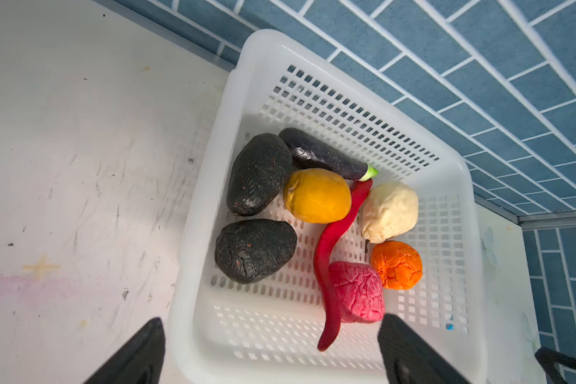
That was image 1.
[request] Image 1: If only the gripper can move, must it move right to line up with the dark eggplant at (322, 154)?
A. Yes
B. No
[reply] A
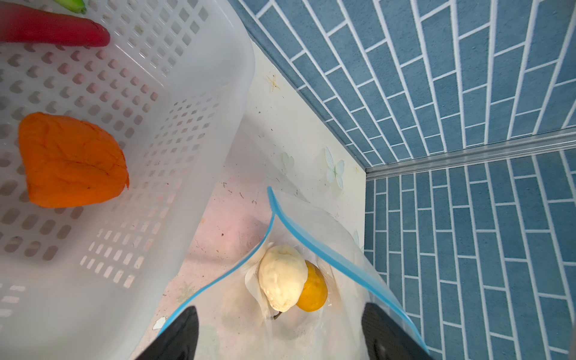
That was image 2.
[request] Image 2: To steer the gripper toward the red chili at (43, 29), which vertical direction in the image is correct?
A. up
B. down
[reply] A
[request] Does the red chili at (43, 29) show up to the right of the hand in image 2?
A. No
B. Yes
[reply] A
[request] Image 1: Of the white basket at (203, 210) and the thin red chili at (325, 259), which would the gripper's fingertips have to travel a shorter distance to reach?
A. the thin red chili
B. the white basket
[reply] B
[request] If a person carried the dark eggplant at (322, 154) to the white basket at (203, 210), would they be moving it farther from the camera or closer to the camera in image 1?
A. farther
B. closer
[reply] B
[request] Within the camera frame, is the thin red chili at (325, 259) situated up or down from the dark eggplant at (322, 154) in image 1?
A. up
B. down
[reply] B
